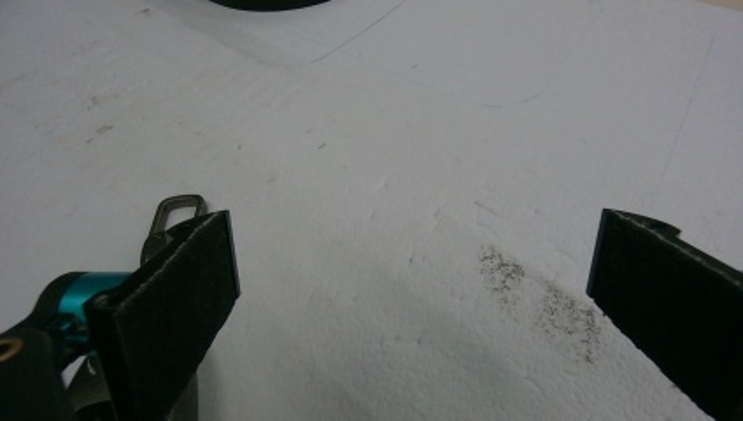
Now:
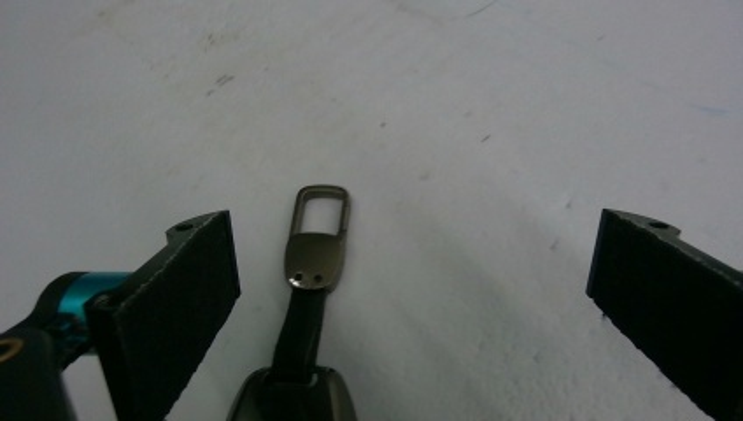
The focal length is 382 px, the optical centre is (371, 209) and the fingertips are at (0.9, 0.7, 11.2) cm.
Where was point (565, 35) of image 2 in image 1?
[388, 68]
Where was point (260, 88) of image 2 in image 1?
[135, 132]
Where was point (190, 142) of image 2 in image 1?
[67, 181]
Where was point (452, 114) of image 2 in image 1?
[296, 132]
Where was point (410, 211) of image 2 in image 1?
[257, 206]
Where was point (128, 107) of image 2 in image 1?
[10, 160]
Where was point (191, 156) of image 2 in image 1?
[68, 191]
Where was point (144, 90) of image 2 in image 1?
[27, 145]
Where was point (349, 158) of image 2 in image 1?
[209, 174]
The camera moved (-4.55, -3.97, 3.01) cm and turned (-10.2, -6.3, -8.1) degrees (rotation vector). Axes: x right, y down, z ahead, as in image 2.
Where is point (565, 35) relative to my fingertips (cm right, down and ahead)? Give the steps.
In image 1: (388, 68)
Lens distortion: small
Without the rotation = (388, 68) rotated by (10.2, 6.3, 8.1) degrees = (461, -11)
Disparity in x = 461 - 565 = -104 px
Pixels from centre = 461 - 371 = 90 px
Depth = (focal length × move right - pixels from centre × move ahead) / disparity = (382 × (-4.55) - 90 × 3.01) / (-104) = (-1738.1 - 270.9) / (-104) = -2009 / (-104) = 19.3 cm
Right of the camera = (x - centre x) × depth / focal length = (565 - 371) × 19.3 / 382 = 9.8 cm
Down from the camera = (y - centre y) × depth / focal length = (35 - 209) × 19.3 / 382 = -8.8 cm
From the fingertips = (right, down, depth) - fingertips = (9.8, -8.8, 19.3) - (0.9, 0.7, 11.2) = (8.9, -9.5, 8.1) cm
Between the fingers? no
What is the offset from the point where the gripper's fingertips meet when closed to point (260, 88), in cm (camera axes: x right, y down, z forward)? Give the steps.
In image 1: (135, 132)
Lens distortion: small
Without the rotation = (135, 132) rotated by (10.2, 6.3, 8.1) degrees = (195, 34)
Disparity in x = 195 - 260 = -65 px
Pixels from centre = 195 - 371 = -176 px
Depth = (focal length × move right - pixels from centre × move ahead) / disparity = (382 × (-4.55) - (-176) × 3.01) / (-65) = (-1738.1 - (-529.76)) / (-65) = -1208.34 / (-65) = 18.6 cm
Right of the camera = (x - centre x) × depth / focal length = (260 - 371) × 18.6 / 382 = -5.4 cm
Down from the camera = (y - centre y) × depth / focal length = (88 - 209) × 18.6 / 382 = -5.9 cm
From the fingertips = (right, down, depth) - fingertips = (-5.4, -5.9, 18.6) - (0.9, 0.7, 11.2) = (-6.3, -6.6, 7.4) cm
Between the fingers? no
